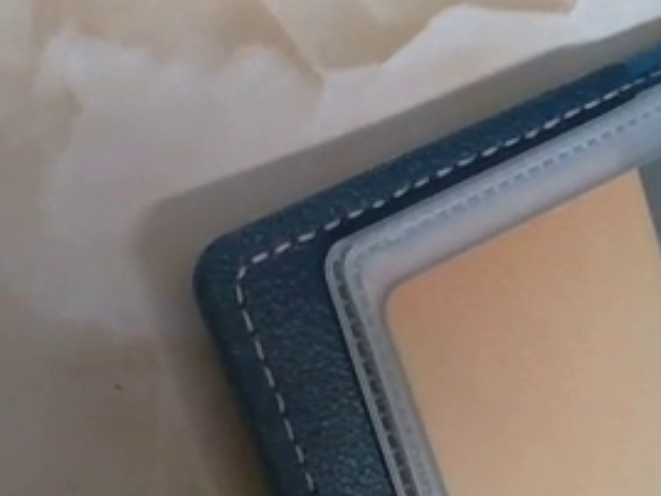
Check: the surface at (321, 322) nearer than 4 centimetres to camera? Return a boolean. false
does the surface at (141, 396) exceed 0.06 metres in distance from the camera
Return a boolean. true
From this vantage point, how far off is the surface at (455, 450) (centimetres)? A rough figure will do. about 10 centimetres
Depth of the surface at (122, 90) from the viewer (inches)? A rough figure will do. about 4 inches
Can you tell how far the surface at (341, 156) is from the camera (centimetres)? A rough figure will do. about 11 centimetres
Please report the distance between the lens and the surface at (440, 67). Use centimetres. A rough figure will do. about 11 centimetres
